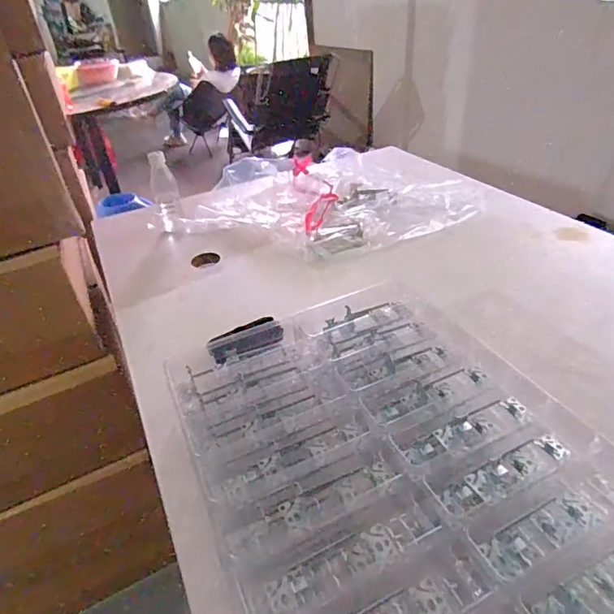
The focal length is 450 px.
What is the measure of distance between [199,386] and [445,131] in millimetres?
2099

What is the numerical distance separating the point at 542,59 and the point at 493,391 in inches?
68.62

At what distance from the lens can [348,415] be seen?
472mm

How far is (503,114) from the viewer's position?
1.91 meters

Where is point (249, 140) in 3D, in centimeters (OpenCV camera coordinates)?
(-34.3, -99.6, 270.7)

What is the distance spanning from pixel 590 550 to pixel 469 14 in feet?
7.12

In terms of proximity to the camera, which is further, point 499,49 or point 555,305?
point 499,49

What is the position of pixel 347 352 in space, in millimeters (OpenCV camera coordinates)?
(49, 56, 548)

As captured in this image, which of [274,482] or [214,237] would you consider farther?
[214,237]

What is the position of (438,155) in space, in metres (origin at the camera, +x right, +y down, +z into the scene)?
(0.661, -0.764, 2.275)

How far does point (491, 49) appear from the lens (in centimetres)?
186.5

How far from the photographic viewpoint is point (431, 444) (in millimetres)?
433

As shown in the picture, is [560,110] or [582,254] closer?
[582,254]

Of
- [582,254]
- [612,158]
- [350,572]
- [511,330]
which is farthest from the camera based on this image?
[612,158]

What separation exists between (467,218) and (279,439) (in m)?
0.69

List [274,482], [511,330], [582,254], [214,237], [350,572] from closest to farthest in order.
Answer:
[350,572] < [274,482] < [511,330] < [582,254] < [214,237]

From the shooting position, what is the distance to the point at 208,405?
491 mm

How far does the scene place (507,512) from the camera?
374 mm

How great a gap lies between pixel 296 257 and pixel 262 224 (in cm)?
13.8

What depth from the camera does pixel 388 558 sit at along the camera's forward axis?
0.36 metres

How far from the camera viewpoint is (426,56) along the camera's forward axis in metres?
2.17

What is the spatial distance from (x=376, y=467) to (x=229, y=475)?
0.14 metres

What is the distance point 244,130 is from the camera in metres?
2.71
